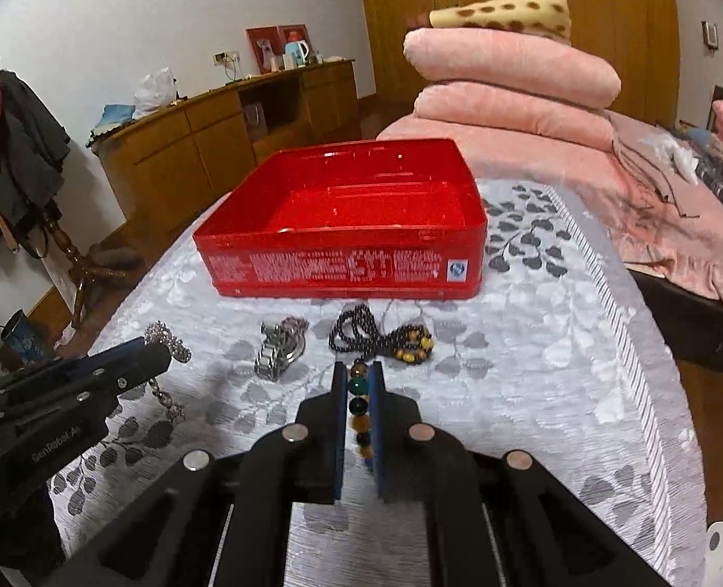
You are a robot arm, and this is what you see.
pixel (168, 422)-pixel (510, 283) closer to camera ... Pixel (168, 422).
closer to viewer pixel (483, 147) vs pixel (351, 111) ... Pixel (483, 147).
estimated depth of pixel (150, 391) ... 21.3 cm.
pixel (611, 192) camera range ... 54.4 cm.
